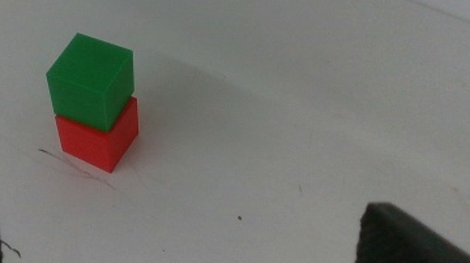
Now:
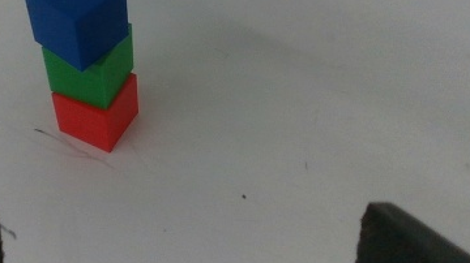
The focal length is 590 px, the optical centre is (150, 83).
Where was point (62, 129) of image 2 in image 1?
[64, 150]
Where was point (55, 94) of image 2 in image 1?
[59, 117]
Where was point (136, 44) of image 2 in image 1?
[136, 68]
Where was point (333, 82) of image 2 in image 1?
[326, 105]
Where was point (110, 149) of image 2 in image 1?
[111, 169]
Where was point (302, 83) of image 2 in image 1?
[296, 106]
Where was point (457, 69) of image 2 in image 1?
[446, 93]
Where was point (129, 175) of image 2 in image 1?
[130, 195]
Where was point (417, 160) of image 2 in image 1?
[406, 183]
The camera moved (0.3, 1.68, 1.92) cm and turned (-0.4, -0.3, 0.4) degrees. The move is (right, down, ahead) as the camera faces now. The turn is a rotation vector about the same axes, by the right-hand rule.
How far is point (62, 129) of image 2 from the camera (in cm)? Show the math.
Match in image 1: (64, 150)
Lens distortion: small
Corrected for the turn = (64, 150) rotated by (0.4, 0.3, -0.4) degrees = (68, 146)
Shift in y = 146 - 129 = 17 px
Pixels from centre = 146 - 83 = 63 px
Depth = (focal length * move down - pixels from centre * move ahead) / shift = (590 * 1.68 - 63 * 1.92) / 17 = (991.2 - 120.96) / 17 = 870.24 / 17 = 51.2 cm
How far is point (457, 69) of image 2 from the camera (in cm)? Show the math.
Match in image 1: (446, 93)
Lens distortion: small
Corrected for the turn = (446, 93) rotated by (0.4, 0.3, -0.4) degrees = (450, 87)
Shift in y = 87 - 69 = 18 px
Pixels from centre = 87 - 83 = 4 px
Depth = (focal length * move down - pixels from centre * move ahead) / shift = (590 * 1.68 - 4 * 1.92) / 18 = (991.2 - 7.68) / 18 = 983.52 / 18 = 54.6 cm
